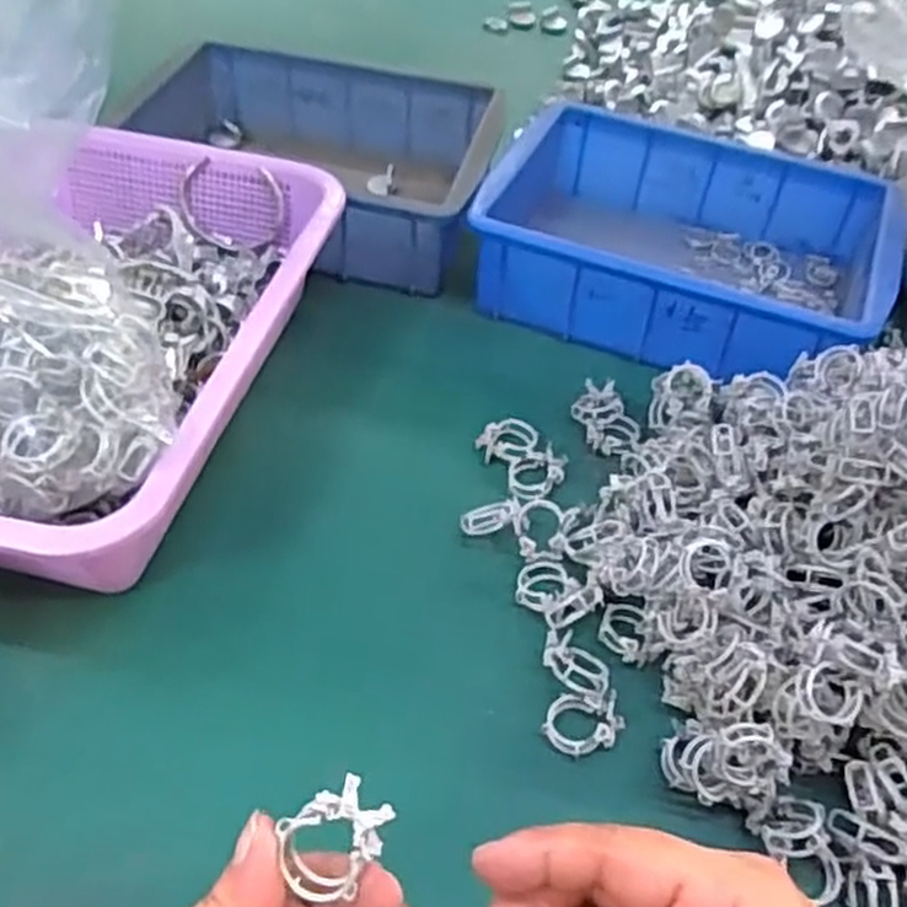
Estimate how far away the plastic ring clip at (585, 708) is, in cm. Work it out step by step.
Edge pixels: (541, 724), (625, 724)
Actual size ≈ 3.6 cm
Size in pixels = 625 − 541 = 84 px
Focal length ≈ 900 px
Distance = focal length × actual size ÷ size in pixels = 900 × 3.6 ÷ 84 = 38.6 cm
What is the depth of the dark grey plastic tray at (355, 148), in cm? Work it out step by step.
Edge pixels: (121, 120), (474, 194)
Actual size ≈ 25.3 cm
Size in pixels = √((474 − 121)² + (194 − 120)²) = 361 px
Distance = focal length × actual size ÷ size in pixels = 900 × 25.3 ÷ 361 = 63.1 cm
